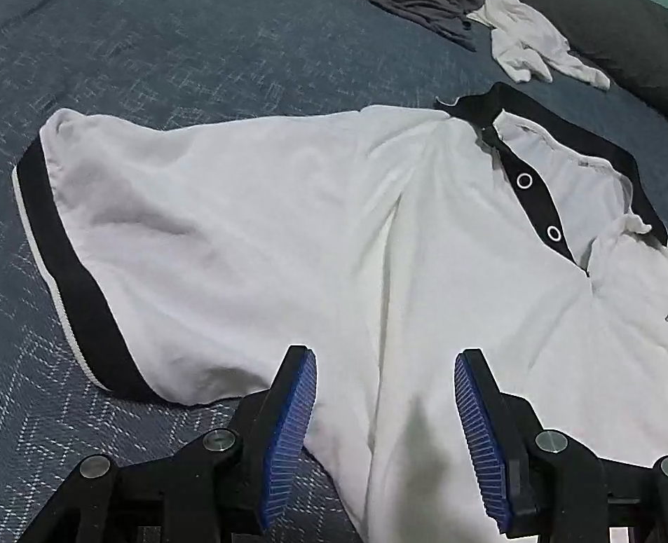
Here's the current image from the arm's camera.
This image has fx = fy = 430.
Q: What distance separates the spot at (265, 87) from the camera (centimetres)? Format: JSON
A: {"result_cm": 26.5}
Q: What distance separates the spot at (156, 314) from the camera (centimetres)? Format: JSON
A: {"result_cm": 13.9}
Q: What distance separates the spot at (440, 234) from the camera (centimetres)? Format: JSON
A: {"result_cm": 21.8}
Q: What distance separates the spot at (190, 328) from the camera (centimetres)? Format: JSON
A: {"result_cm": 14.2}
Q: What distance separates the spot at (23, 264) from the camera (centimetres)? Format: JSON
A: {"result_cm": 14.3}
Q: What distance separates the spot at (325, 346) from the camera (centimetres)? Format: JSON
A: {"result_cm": 16.0}
